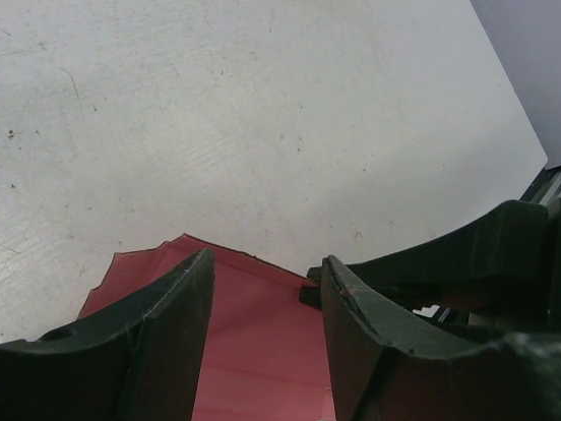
Input: How far from the camera would you say pixel (161, 243) is, in cm? Roughly is fine. Just the number.
Output: 24
Input: Tell me: pixel (40, 323) or pixel (318, 258), which is nearer the camera?
Output: pixel (40, 323)
Input: Has pixel (120, 149) got more than 50 cm of space between it and the camera? (yes/no)
Output: no
Input: the depth at pixel (46, 271), in cm? Roughly is fine. Just the number.
Output: 20
Input: Is pixel (1, 320) nearer to the camera than pixel (478, 60), or the other way round?
Output: pixel (1, 320)
Input: What's the straight distance from pixel (40, 323) over to pixel (120, 149), in cm? Roughly is fine. Just the number.
Output: 10
